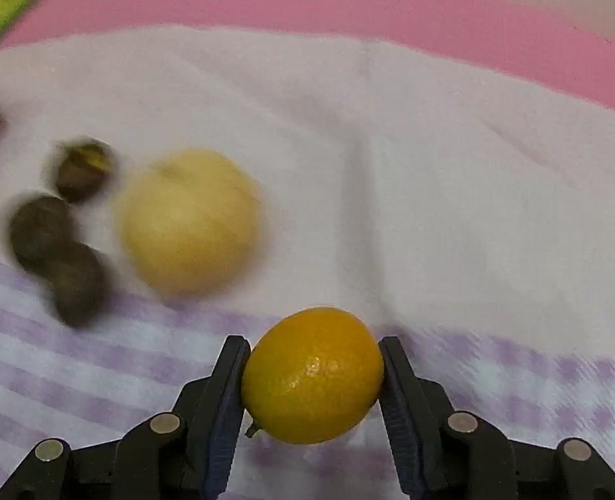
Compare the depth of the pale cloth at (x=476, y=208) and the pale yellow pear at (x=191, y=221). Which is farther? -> pale cloth
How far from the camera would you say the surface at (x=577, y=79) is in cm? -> 29.4
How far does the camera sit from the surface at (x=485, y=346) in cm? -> 17.0
